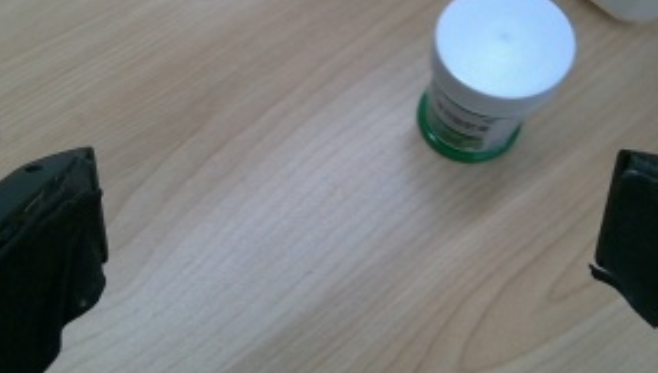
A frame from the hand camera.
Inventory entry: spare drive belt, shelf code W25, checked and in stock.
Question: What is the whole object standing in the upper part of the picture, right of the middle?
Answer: It is a small round jar with a white lid and a green base.

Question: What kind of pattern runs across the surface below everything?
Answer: Light brown wood grain

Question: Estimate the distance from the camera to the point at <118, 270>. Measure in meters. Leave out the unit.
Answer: 0.186

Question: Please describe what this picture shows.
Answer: A small white-lidded jar with a green base stands on a light wooden surface, with black gripper fingers at the left and right edges and part of a white object in the top right corner.

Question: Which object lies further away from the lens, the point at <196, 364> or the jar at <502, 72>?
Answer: point at <196, 364>

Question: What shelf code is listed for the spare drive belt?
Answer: W25

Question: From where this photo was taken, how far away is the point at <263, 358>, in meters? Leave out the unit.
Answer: 0.174

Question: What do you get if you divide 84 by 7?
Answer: Dividing 84 by 7 gives 12.

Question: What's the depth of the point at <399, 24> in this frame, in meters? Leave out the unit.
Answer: 0.214

